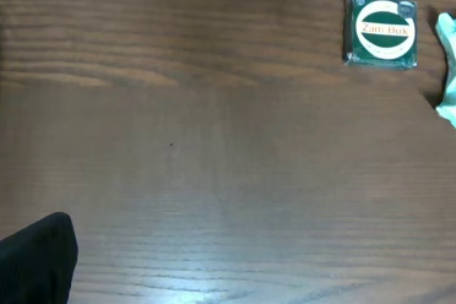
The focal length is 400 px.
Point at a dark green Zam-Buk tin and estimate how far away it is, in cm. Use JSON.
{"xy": [379, 16], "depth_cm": 36.4}
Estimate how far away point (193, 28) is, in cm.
37.3
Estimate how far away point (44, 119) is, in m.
0.347
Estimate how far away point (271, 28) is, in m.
0.380
